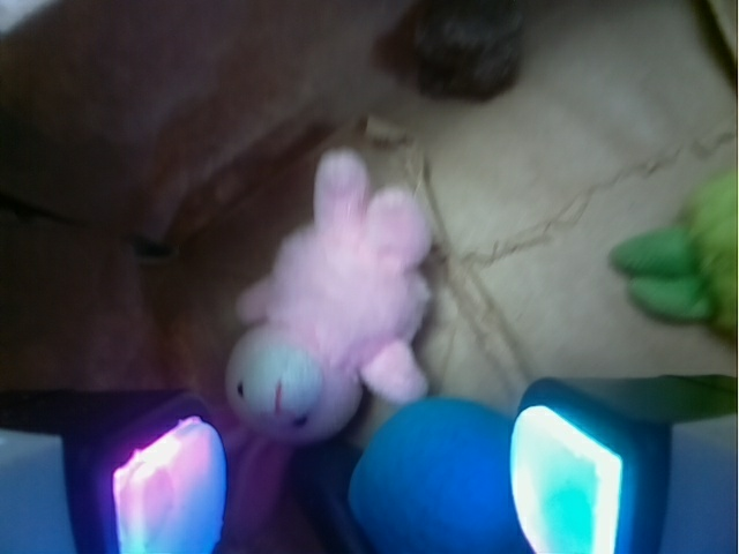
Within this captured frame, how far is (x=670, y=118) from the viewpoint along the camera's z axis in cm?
10.5

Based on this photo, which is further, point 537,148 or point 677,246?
point 537,148

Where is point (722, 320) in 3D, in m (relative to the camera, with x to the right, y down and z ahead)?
(0.089, 0.009, 0.082)

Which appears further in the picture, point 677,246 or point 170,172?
point 170,172

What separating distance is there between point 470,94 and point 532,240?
0.179ft

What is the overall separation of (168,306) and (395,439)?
9.8cm

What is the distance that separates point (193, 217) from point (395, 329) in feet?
0.282

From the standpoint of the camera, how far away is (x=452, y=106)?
12.6 cm

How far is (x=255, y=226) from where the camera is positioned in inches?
5.32

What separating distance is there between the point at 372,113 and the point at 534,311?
0.086m

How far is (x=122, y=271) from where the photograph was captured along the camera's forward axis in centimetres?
11.9

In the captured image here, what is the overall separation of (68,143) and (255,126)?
0.189 ft

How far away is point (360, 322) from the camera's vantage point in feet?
0.310

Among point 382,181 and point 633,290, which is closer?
point 633,290

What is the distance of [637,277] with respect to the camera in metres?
0.096

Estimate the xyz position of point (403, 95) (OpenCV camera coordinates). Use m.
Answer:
(0.018, -0.066, 0.132)

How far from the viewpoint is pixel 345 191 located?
0.094m

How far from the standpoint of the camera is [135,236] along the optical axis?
122mm

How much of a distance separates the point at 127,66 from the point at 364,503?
0.396 feet

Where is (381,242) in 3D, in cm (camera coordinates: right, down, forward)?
(0.7, -1.0, 9.4)

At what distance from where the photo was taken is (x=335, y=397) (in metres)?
0.095
